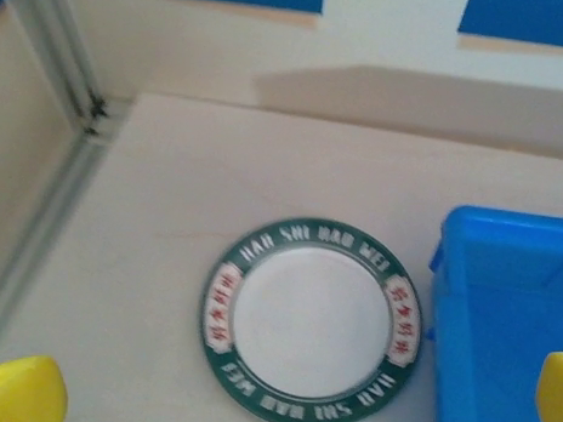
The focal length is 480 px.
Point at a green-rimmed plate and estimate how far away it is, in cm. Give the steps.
Position in the image: (311, 320)
Edge pixels: (200, 323), (421, 323)
Size in pixels = 421 − 200 = 221 px
Real size ≈ 17.7 cm
Distance = focal length × real size ÷ size in pixels = 480 × 17.7 ÷ 221 = 38.4 cm
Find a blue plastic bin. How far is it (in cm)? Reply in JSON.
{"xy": [529, 286], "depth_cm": 40.7}
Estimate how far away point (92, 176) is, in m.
0.50
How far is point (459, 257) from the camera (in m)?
0.33
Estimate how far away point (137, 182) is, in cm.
47.7
